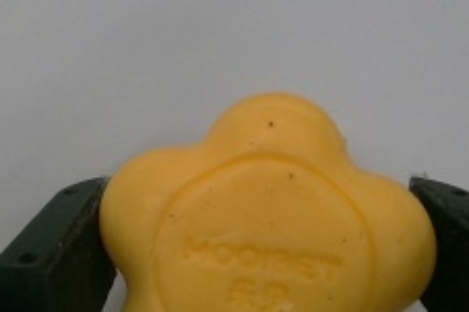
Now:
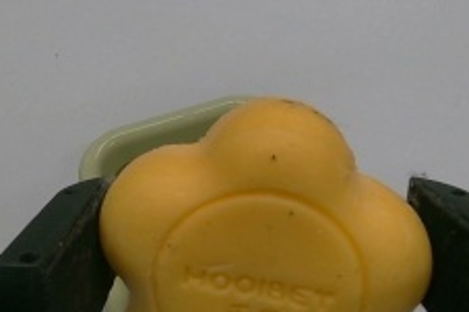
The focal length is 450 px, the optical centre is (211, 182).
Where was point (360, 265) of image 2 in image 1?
moved
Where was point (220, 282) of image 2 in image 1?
moved
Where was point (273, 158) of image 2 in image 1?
moved
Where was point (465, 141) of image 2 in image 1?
out of view
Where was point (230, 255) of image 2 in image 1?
moved
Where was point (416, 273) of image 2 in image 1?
moved
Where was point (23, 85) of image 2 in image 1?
out of view
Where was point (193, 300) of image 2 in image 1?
moved
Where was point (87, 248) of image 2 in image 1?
on the gripper
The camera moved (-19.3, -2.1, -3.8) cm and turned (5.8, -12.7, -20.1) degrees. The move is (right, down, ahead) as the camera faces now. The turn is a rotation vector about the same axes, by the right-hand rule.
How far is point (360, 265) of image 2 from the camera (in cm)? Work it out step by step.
Match in image 1: it moved, so can't triangulate
Depth ≈ 7.3 cm
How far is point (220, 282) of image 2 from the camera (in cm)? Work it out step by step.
Match in image 1: it moved, so can't triangulate
Depth ≈ 7.5 cm
